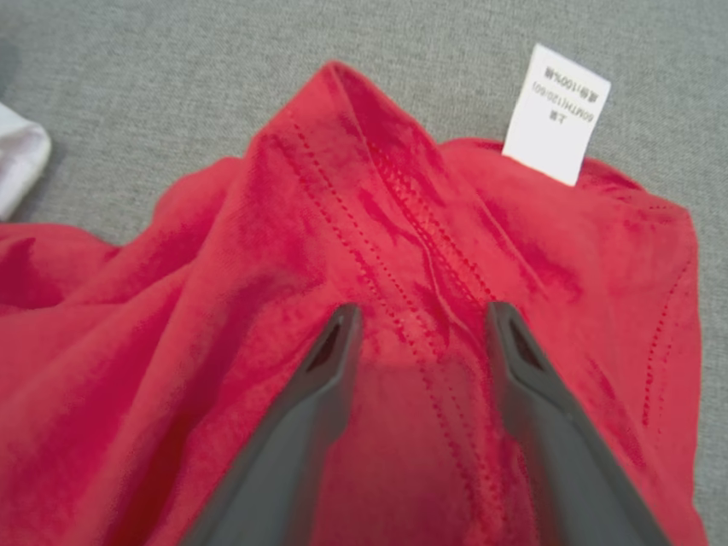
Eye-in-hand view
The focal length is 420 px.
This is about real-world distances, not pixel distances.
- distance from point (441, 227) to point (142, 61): 117 millimetres
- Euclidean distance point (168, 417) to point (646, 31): 215 millimetres
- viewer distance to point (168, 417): 88 millimetres
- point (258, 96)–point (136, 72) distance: 41 millimetres
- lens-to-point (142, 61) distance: 147 millimetres
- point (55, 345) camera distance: 99 millimetres
